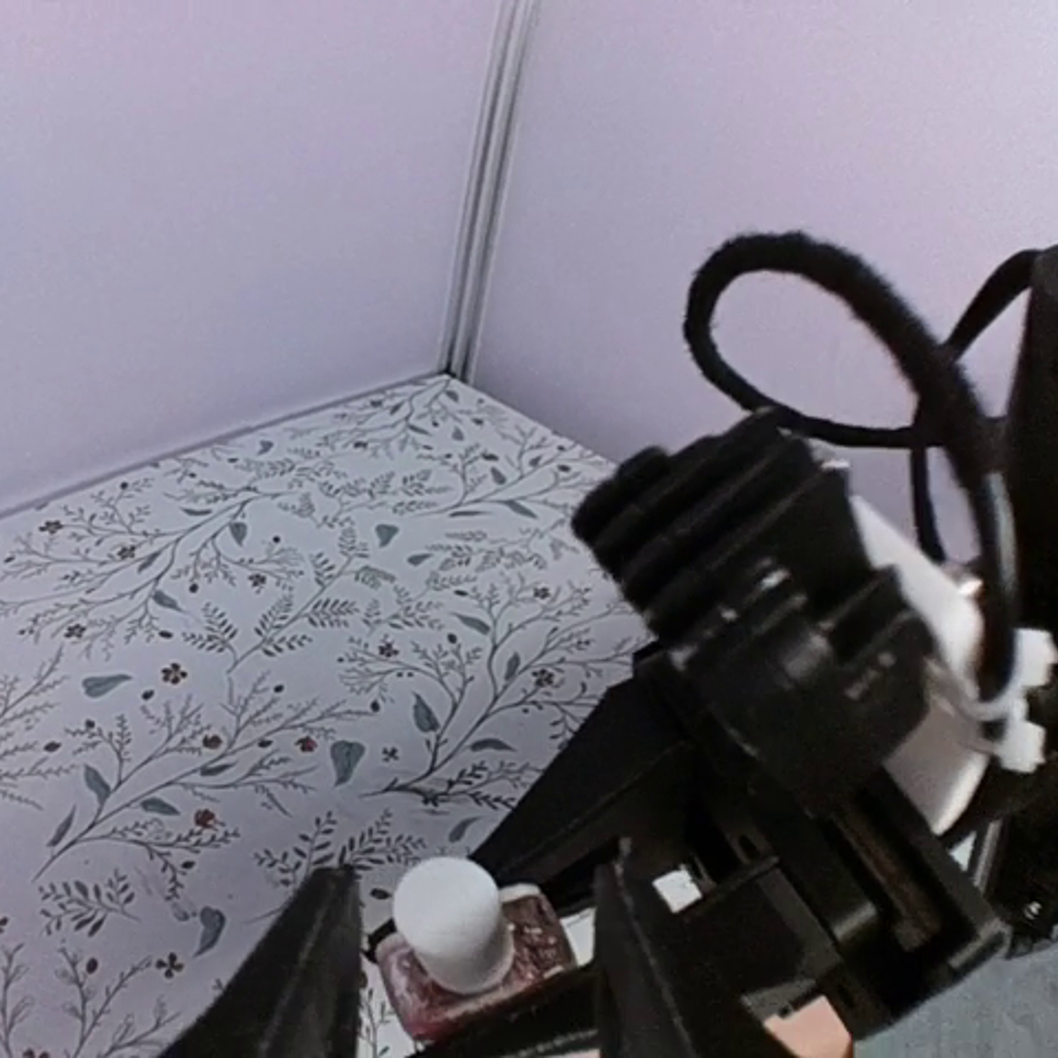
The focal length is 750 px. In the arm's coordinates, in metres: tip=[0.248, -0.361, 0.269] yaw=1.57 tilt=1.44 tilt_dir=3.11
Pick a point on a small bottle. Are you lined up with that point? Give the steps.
Small bottle: at (470, 946)
Where the gripper would land if it went straight down: (440, 982)
Error right in the picture: about 0.004 m
Error up in the picture: about 0.005 m
Picture right, in the arm's axes = (cos(yaw), sin(yaw)) = (cos(1.57), sin(1.57)) = (0.001, 1.000)
Picture up, in the arm's axes = (-sin(yaw), cos(yaw)) = (-1.000, 0.001)
Move = error right * picture right + error up * picture up = 0.004 * (0.001, 1.000) + 0.005 * (-1.000, 0.001) = (-0.005, 0.004) m
Target = tip + move = (0.248, -0.361) + (-0.005, 0.004) = (0.243, -0.357) m
Distance to move = sqrt((-0.005)^2 + 0.004^2) = 0.006 m
Lined up (within 0.02 m)? 0.006 < 0.02, so yes
